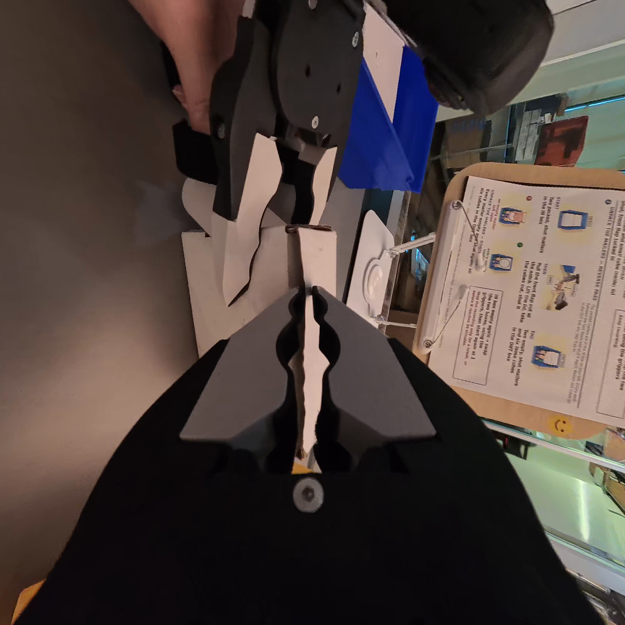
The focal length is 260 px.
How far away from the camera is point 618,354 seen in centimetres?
31.3

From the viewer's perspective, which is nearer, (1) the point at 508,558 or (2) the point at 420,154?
(1) the point at 508,558

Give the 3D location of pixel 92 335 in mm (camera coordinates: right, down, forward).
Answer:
(-139, 15, 166)

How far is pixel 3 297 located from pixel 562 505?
485.7 centimetres

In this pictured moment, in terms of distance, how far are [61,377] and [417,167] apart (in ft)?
1.346

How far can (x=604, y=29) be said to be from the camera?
6.567 ft

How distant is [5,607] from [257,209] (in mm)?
270

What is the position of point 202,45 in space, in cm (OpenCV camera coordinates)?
(-4.9, -12.0, 11.7)

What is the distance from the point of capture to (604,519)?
9.562 ft

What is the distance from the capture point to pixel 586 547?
8.995 ft

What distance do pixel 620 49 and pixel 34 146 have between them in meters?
3.857

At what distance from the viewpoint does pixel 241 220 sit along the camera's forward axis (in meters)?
0.134

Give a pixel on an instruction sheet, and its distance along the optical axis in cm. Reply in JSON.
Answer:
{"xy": [524, 287], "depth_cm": 34.0}

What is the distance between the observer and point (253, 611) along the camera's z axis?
38mm

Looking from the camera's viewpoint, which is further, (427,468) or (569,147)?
(569,147)

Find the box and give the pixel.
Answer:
(209, 270)

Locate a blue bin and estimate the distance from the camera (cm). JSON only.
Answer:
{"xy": [379, 135], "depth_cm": 25.1}

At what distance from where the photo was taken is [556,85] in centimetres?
237.3

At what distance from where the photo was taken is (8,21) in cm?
12.1

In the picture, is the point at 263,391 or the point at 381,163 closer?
the point at 263,391
